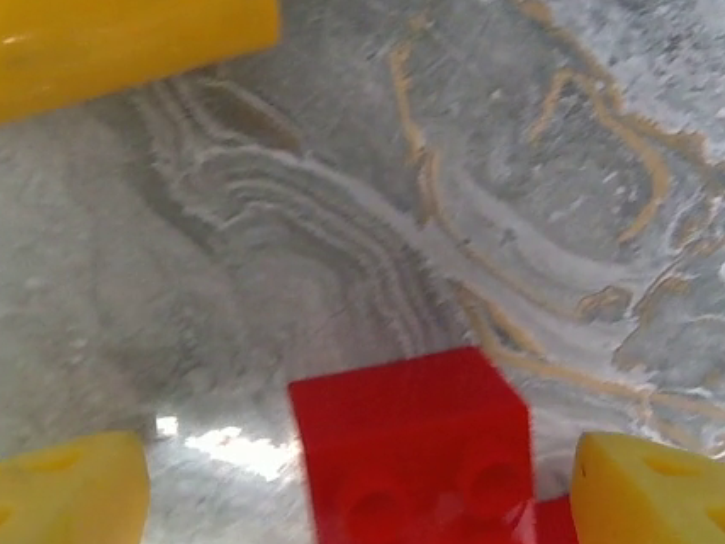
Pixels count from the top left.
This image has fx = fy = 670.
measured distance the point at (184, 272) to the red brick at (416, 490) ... 44 millimeters.
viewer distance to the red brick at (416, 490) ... 91 millimeters.
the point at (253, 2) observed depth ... 63 millimeters.
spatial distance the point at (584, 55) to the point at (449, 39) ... 22 millimeters.
